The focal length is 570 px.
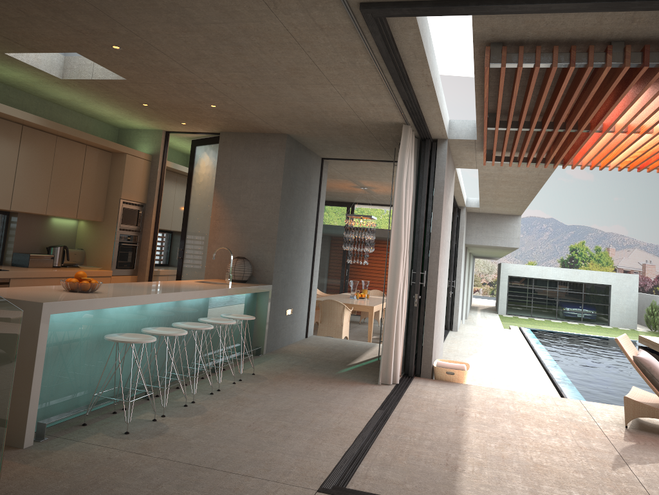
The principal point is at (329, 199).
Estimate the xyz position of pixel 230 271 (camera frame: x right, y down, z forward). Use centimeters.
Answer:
(-120, 86, 689)

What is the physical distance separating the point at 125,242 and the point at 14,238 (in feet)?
4.70

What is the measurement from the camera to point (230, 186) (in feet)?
25.9

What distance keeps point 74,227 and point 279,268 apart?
9.27ft

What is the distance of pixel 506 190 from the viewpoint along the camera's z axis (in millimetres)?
11347

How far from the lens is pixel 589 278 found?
29.9 m

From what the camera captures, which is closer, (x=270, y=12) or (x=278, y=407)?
(x=270, y=12)

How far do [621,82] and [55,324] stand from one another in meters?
4.50

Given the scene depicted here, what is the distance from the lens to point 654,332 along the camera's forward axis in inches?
1100

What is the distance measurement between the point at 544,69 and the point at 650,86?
76 cm

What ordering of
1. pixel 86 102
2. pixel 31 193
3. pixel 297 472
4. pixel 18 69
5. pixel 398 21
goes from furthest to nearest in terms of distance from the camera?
pixel 86 102
pixel 31 193
pixel 18 69
pixel 398 21
pixel 297 472

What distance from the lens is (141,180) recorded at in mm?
8068

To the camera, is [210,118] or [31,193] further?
[210,118]

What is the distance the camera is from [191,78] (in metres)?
5.57

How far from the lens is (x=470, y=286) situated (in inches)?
1109

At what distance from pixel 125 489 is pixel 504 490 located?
2.30 m

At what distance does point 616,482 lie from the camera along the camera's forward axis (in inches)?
155

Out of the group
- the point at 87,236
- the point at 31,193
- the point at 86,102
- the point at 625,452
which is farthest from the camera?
the point at 87,236

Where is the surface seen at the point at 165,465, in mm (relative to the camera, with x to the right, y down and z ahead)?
(-1004, 1622, 3474)

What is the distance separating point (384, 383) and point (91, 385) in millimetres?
3148

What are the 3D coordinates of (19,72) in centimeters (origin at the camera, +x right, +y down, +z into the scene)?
(-321, -132, 589)

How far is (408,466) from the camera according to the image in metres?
3.89

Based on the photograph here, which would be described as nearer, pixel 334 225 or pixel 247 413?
pixel 247 413
